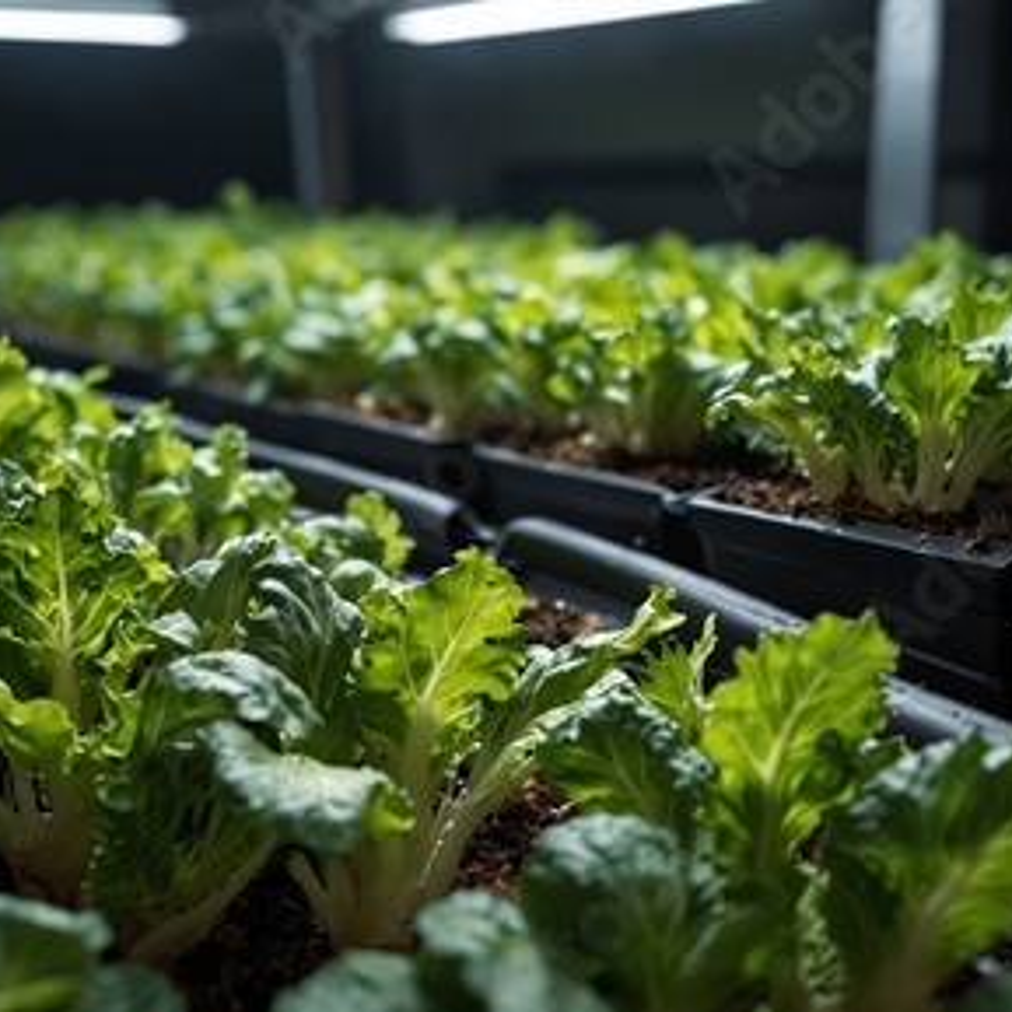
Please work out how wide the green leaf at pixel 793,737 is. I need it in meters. 0.055 m
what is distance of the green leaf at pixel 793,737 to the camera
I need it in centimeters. 73.9 cm
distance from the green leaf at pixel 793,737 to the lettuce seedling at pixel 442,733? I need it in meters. 0.146 m
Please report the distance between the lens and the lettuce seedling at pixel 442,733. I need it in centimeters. 82.7 cm
